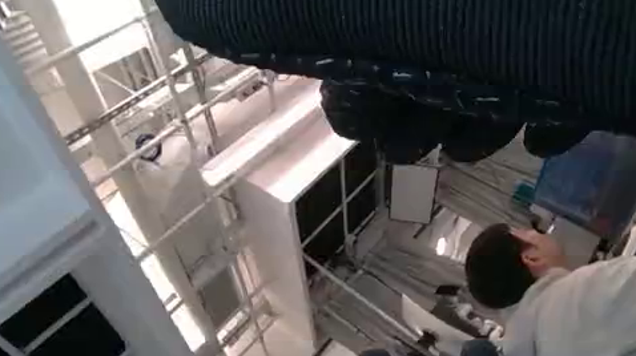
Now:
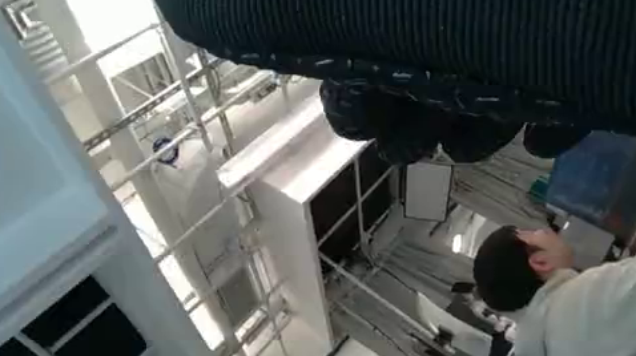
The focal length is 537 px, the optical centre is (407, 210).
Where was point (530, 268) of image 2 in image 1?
[523, 265]
